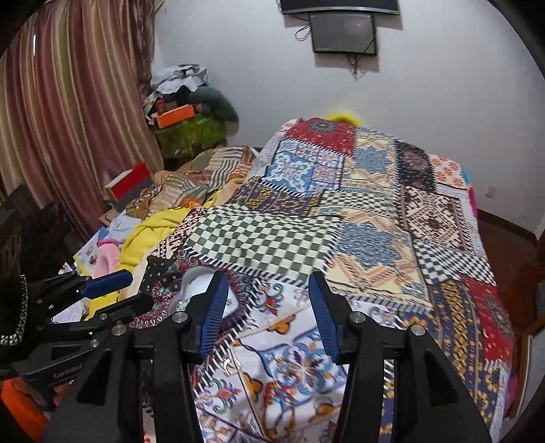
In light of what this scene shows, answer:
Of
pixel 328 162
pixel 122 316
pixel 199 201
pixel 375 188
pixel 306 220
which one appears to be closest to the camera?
pixel 122 316

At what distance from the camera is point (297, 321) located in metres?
0.236

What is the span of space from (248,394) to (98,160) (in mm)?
1831

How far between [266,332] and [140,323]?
0.627ft

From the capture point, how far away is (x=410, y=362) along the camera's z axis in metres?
0.046

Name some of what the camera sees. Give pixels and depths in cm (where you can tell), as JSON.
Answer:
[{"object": "curtain", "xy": [68, 119]}, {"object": "box", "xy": [199, 283], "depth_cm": 29.1}]

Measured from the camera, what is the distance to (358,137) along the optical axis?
25.19 inches

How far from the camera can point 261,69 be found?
1216 mm

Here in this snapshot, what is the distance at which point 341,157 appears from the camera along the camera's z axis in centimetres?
60.8

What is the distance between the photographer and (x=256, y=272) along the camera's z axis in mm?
297

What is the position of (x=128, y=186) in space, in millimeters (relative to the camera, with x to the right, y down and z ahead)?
(-779, -220, 1000)

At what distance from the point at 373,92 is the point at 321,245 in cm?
125.1

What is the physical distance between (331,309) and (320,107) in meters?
1.480

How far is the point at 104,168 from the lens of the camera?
4.275ft

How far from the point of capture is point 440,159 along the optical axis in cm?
52.3

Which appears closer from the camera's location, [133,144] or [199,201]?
[199,201]

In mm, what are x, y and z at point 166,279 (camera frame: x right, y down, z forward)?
(-161, 88, 308)

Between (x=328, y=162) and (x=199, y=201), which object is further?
(x=199, y=201)
